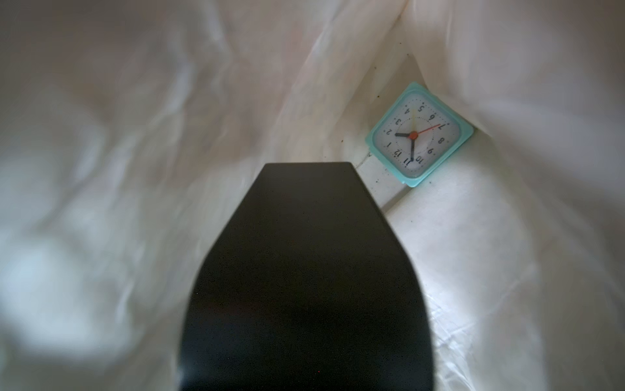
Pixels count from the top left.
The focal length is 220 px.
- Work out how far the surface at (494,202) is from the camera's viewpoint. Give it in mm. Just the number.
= 178
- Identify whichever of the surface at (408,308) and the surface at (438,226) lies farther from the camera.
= surface at (438,226)
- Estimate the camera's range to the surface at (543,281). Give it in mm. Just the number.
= 160
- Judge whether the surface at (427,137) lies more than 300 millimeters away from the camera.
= No
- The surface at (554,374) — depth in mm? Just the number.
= 155
